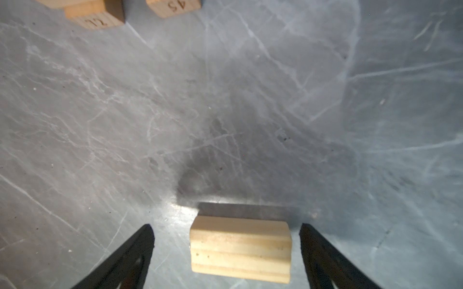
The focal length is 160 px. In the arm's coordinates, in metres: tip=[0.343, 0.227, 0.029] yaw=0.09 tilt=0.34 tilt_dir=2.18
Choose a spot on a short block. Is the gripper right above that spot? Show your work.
Short block: pixel (240, 248)
Spot straight below the gripper: (224, 232)
Gap right in the picture ≈ 0.009 m
Gap up in the picture ≈ -0.007 m
Picture right, in the arm's axes = (cos(yaw), sin(yaw)) = (cos(0.09), sin(0.09)) = (0.996, 0.090)
Picture up, in the arm's axes = (-sin(yaw), cos(yaw)) = (-0.090, 0.996)
Move = gap right * picture right + gap up * picture up = 0.009 * (0.996, 0.090) + (-0.007) * (-0.090, 0.996) = (0.010, -0.006) m
New position = tip + move = (0.343, 0.227) + (0.010, -0.006) = (0.353, 0.221) m
Distance to move = sqrt(0.010^2 + (-0.006)^2) = 0.012 m
Lined up (within 0.02 m)? 0.012 < 0.02, so yes
